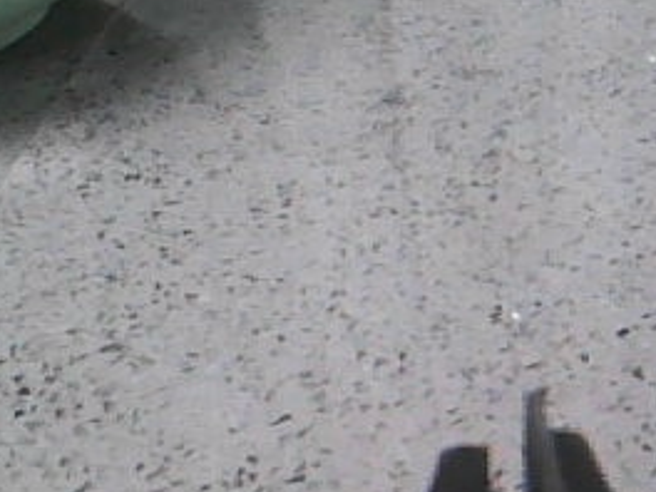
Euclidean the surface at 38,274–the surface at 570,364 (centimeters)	10.8
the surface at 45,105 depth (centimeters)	31.4
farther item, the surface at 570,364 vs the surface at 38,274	surface at 38,274
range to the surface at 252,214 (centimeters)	26.3
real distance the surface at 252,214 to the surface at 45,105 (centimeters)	7.8
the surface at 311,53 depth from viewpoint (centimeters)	32.3
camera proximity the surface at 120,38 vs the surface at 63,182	surface at 63,182
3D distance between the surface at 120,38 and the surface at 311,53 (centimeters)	5.5
